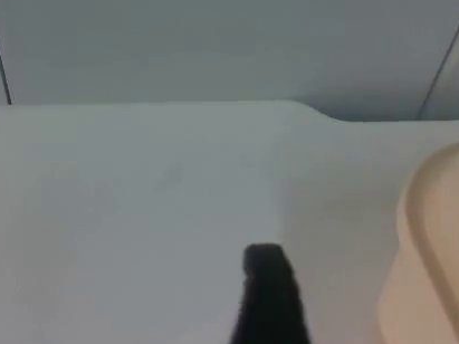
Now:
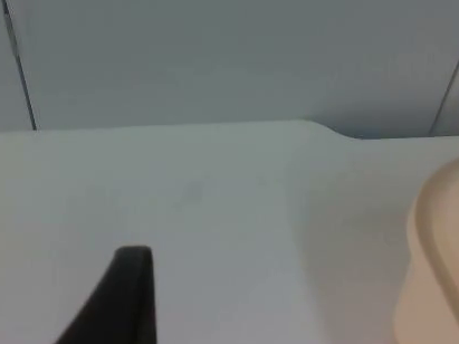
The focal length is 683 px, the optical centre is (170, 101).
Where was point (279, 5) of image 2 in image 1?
out of view
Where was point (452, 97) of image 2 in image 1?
[443, 80]
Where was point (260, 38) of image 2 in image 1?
[248, 13]
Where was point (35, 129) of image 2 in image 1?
[10, 103]
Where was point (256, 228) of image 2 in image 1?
[238, 211]
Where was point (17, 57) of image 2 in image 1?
out of view
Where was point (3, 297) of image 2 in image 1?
out of view
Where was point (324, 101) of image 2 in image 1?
[312, 80]
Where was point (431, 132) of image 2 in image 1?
[420, 115]
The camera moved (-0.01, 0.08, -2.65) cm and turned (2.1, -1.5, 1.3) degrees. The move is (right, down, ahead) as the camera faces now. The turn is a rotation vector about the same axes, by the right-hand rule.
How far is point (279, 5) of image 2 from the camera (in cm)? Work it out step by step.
Same point in image 1: out of view, so can't triangulate
Depth ≈ 58.0 cm
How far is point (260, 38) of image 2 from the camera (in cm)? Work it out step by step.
Same point in image 1: (248, 13)
Lens distortion: small
With the camera's turn undone = (248, 13) rotated by (-2.1, 1.5, -1.3) degrees = (264, 36)
Parallax in x = 264 - 260 = 4 px, too small to triangulate
Depth ≈ 60.6 cm
